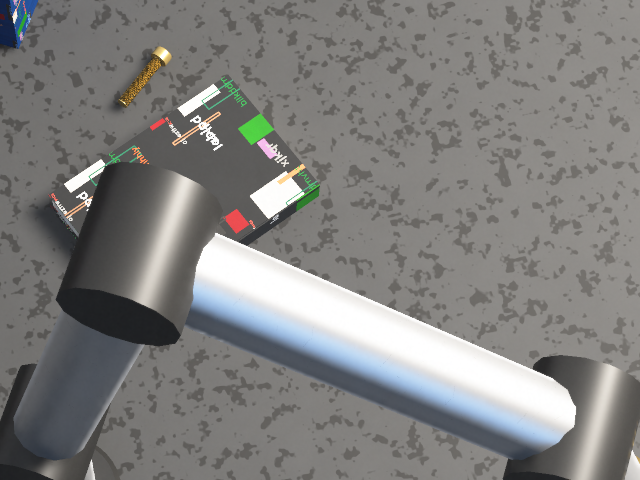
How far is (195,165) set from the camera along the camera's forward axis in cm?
184.4

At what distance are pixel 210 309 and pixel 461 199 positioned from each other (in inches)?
26.61

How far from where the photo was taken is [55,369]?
1380 mm

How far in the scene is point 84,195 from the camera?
1.830 m

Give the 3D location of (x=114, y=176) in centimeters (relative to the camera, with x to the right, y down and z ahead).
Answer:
(-10.9, -3.4, 120.9)

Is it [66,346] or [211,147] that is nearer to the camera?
[66,346]

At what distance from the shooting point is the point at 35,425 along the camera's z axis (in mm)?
1493

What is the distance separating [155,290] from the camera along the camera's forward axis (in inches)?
46.56

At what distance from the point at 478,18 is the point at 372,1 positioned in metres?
0.091

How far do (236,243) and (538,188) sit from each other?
2.212ft

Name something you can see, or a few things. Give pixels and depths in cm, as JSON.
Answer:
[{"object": "bolt", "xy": [145, 75], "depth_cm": 188.6}]

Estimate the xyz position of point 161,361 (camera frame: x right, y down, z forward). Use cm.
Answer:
(-12.5, 9.6, 180.4)

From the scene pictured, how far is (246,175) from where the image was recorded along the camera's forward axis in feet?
6.046

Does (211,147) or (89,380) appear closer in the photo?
(89,380)

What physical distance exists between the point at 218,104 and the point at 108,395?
503 millimetres

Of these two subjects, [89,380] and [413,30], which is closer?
[89,380]

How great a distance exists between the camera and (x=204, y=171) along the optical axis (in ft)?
6.046

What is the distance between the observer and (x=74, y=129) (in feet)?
6.160
